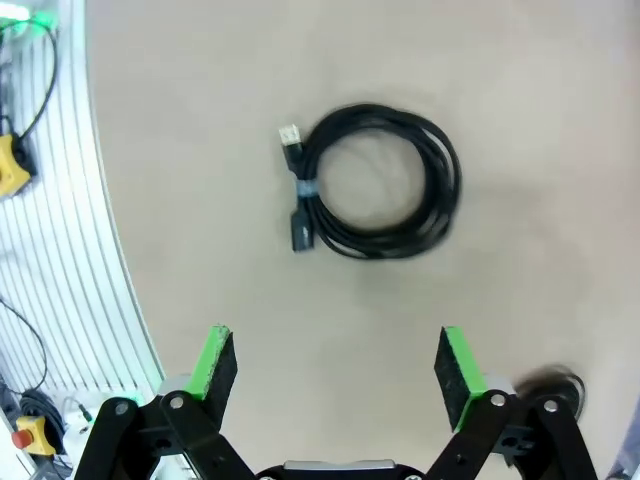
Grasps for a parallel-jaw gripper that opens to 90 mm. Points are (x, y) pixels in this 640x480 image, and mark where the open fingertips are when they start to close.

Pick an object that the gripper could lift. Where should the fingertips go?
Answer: [[373, 263], [382, 217]]

